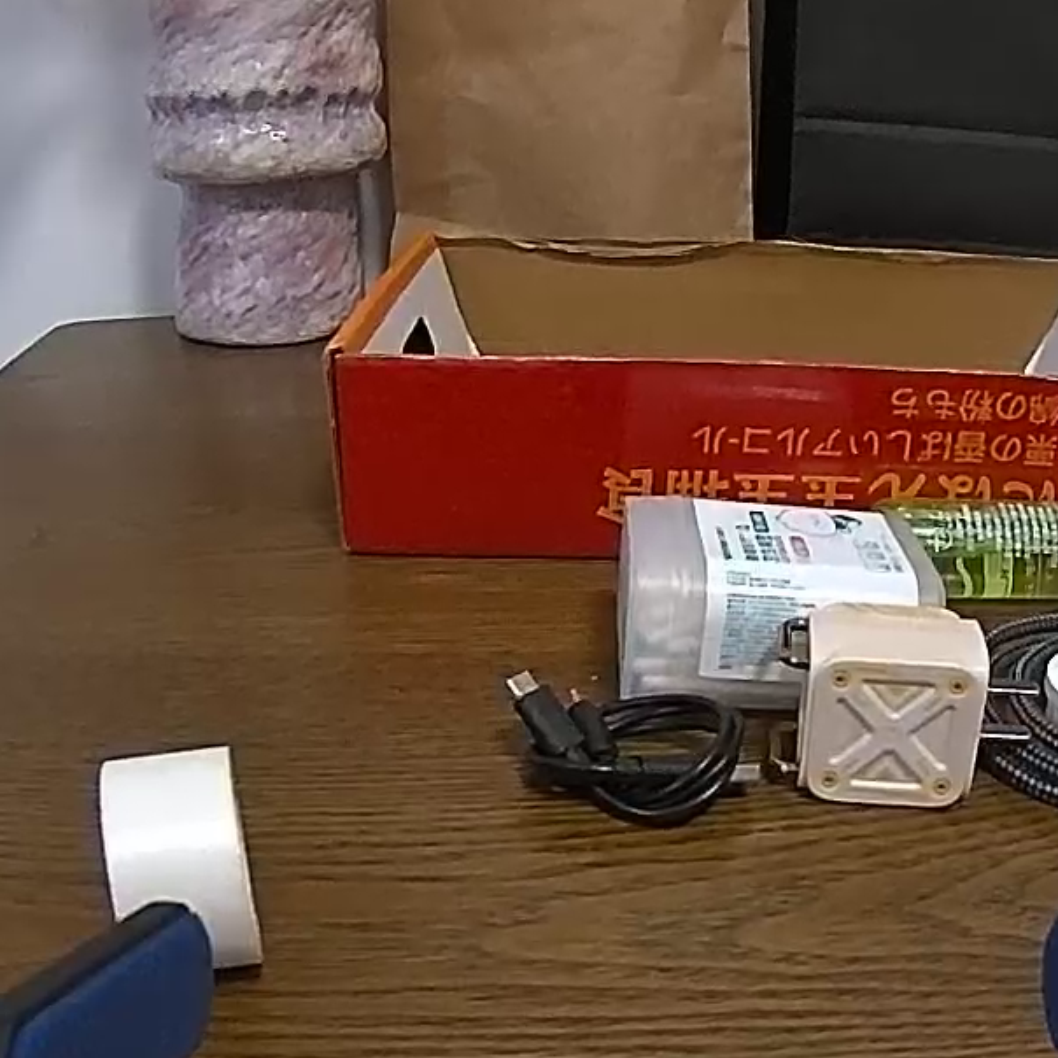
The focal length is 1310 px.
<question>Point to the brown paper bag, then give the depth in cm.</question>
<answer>(570, 55), 68.2 cm</answer>
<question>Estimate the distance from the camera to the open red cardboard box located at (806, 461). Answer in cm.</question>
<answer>Around 42.4 cm.</answer>
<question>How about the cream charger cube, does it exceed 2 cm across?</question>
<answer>Yes.</answer>
